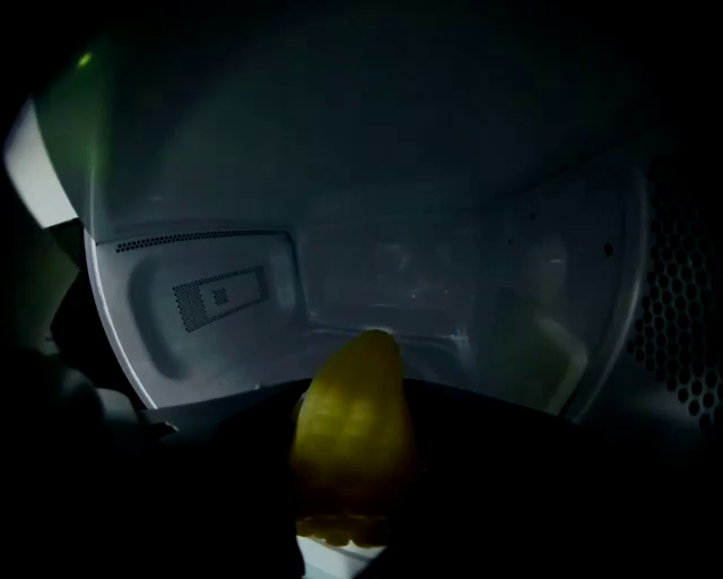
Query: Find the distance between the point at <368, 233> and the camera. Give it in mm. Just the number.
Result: 228
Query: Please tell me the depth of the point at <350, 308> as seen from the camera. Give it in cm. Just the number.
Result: 27.6
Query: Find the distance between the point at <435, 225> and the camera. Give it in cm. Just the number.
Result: 19.3
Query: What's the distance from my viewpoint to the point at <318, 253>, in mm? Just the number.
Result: 270
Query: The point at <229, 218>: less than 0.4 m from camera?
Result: yep
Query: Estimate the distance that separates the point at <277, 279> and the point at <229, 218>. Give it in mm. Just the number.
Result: 123
